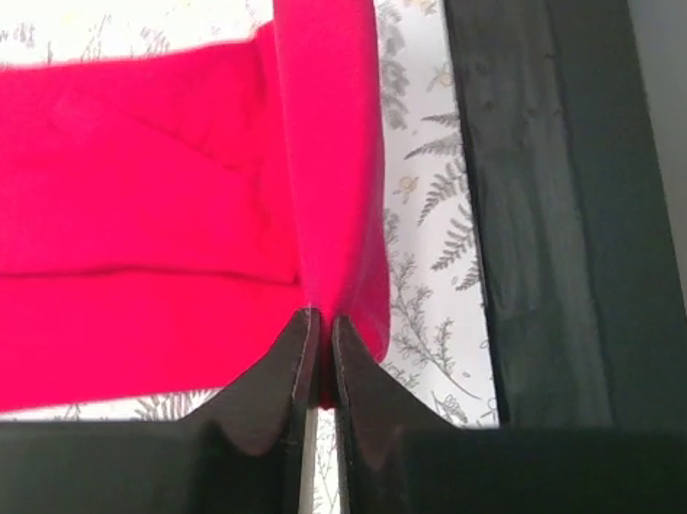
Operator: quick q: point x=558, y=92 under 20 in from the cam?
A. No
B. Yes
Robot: B
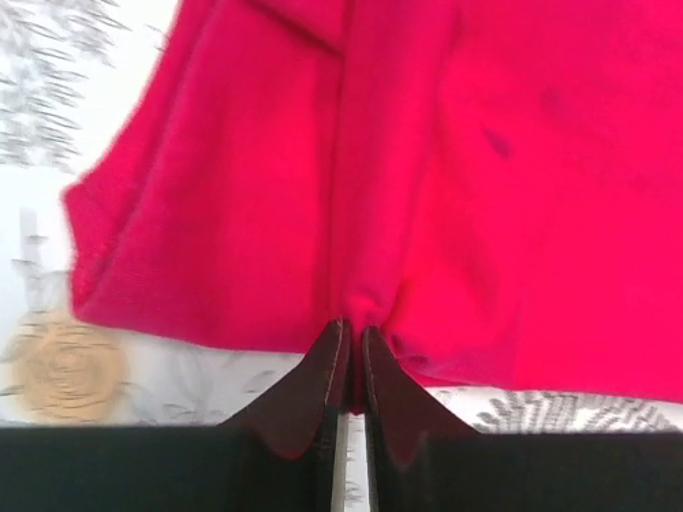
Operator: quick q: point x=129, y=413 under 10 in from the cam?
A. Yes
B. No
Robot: A
